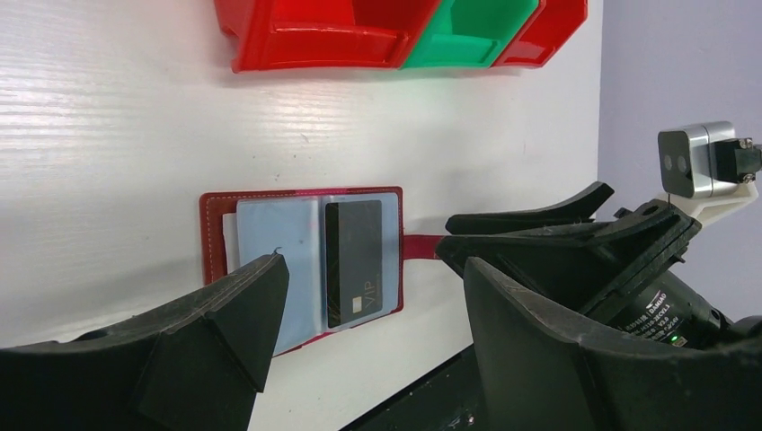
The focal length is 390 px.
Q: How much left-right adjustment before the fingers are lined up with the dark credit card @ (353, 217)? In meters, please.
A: left: 0.019 m
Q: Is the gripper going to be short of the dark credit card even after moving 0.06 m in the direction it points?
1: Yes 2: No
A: 1
